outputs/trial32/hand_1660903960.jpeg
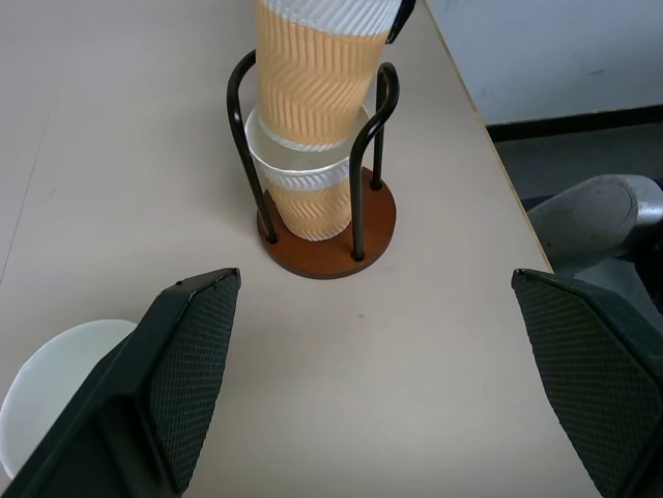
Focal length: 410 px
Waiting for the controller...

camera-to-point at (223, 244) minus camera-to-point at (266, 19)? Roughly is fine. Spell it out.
six inches

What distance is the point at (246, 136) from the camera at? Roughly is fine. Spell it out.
nine inches

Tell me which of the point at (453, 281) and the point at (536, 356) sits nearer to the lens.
the point at (536, 356)

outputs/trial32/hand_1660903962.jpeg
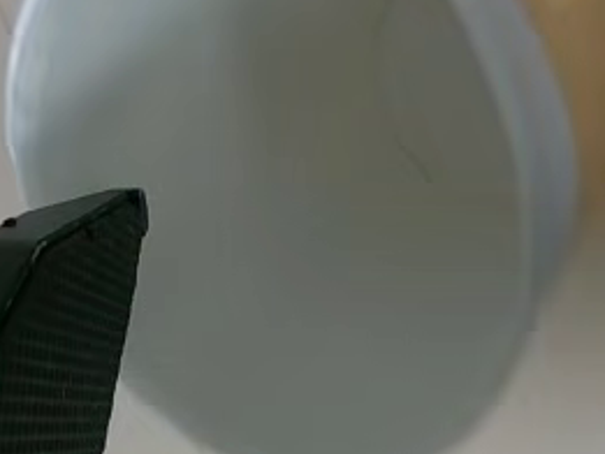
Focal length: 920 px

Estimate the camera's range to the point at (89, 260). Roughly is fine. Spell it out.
three inches

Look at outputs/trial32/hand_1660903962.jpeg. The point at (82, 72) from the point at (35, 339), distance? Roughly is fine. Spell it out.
two inches

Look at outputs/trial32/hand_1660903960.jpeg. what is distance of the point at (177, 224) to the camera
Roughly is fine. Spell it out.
thirteen inches

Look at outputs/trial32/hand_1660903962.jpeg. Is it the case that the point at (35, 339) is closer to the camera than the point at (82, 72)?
yes

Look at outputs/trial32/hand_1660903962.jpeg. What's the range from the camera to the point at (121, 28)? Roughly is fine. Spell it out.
five inches

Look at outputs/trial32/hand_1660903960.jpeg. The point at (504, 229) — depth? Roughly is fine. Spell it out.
twelve inches

